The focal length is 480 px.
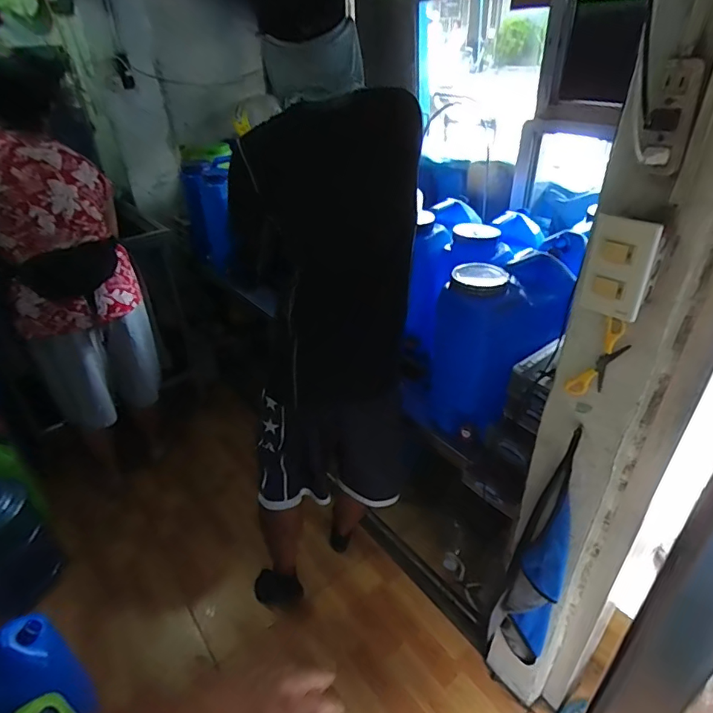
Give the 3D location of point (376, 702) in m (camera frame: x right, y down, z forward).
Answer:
(0.050, 0.886, 1.234)

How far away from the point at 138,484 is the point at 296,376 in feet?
3.430

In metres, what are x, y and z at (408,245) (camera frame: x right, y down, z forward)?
(0.113, -0.243, 1.052)

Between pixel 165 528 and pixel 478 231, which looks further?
pixel 165 528

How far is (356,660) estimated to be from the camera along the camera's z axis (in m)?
1.320

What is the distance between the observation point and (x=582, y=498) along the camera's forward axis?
784 mm

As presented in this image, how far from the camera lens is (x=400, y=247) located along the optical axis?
3.473 ft

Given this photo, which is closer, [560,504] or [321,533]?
[560,504]

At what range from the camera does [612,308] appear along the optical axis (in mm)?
590

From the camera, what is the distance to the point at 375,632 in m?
1.373

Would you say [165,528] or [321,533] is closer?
[321,533]

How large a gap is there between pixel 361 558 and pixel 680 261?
127.3 centimetres

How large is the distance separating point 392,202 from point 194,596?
1363 mm

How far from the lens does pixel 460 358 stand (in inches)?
42.00

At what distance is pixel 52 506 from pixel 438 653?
1343mm

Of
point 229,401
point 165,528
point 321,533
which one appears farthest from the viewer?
point 229,401

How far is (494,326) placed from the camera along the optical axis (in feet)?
3.285

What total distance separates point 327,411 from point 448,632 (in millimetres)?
732

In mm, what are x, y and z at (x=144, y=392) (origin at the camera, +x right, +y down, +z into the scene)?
(-780, 132, 1775)

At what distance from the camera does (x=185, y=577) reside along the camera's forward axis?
1602 mm

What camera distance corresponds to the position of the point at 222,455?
187.4cm

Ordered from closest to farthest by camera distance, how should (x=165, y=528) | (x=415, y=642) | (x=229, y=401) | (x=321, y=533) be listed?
1. (x=415, y=642)
2. (x=321, y=533)
3. (x=165, y=528)
4. (x=229, y=401)

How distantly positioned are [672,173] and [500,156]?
73.52 inches
